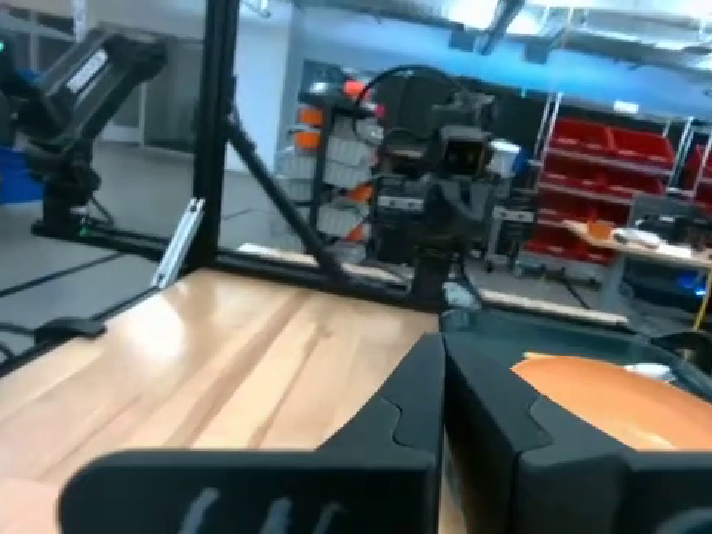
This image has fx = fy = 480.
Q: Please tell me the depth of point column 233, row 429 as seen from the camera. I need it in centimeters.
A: 39 cm
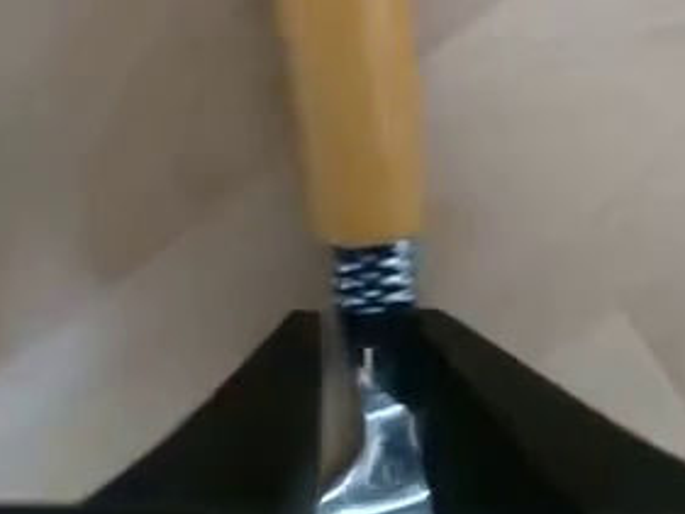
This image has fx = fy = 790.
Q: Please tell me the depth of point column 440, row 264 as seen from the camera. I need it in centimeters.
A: 10 cm
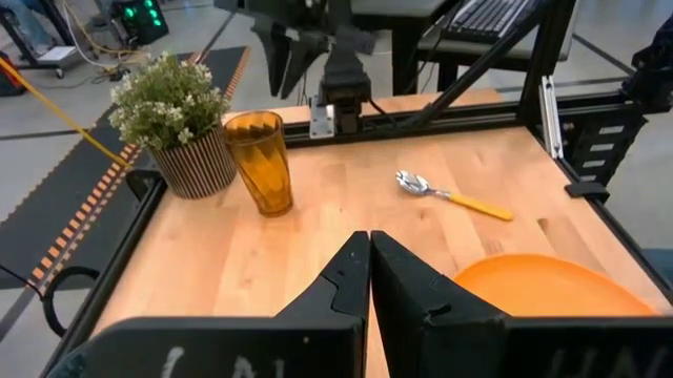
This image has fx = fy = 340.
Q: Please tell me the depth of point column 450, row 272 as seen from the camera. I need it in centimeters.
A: 47 cm
